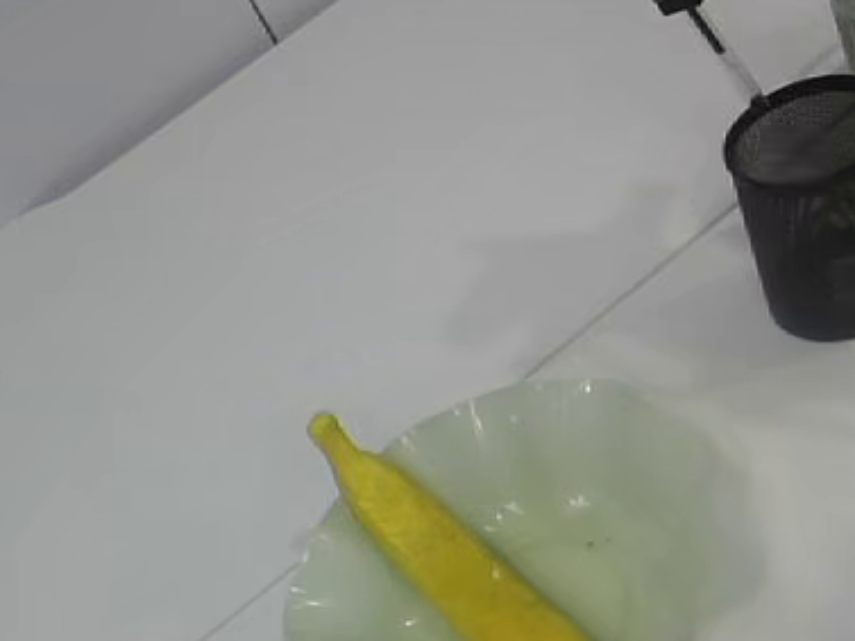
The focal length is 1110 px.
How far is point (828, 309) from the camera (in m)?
0.576
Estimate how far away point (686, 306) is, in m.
0.648
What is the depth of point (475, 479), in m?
0.577
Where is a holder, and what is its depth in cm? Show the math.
Position in the image: (826, 202)
Edge pixels: (805, 80), (838, 341)
Size in the image = sqrt((838 - 805)^2 + (341 - 80)^2) = 263 px
Physical size ≈ 13.2 cm
Distance from the camera = focal length * physical size / size in the image = 1110 * 13.2 / 263 = 55.7 cm
